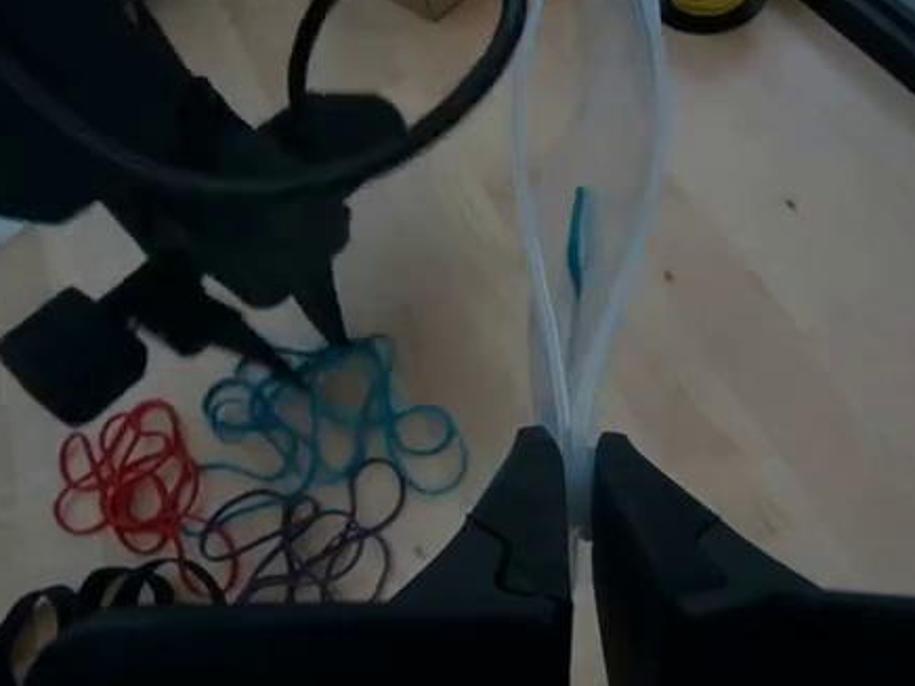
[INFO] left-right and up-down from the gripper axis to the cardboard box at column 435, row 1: left: 5.2 cm / up: 11.1 cm
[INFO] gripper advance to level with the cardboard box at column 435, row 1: 38.6 cm
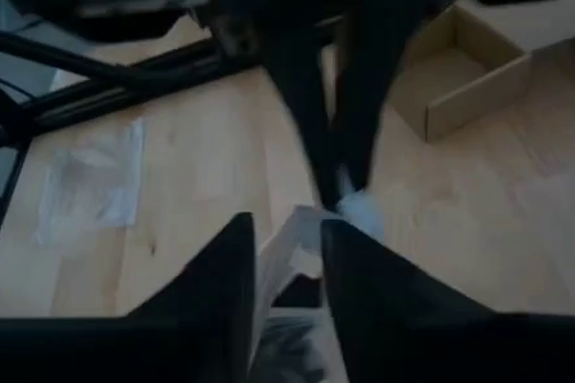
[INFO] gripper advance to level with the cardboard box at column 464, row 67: 35.1 cm
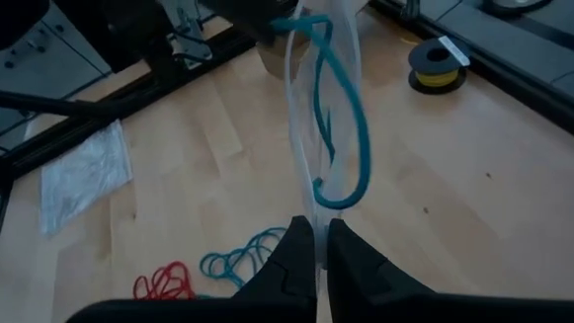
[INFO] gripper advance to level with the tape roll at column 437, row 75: 30.1 cm
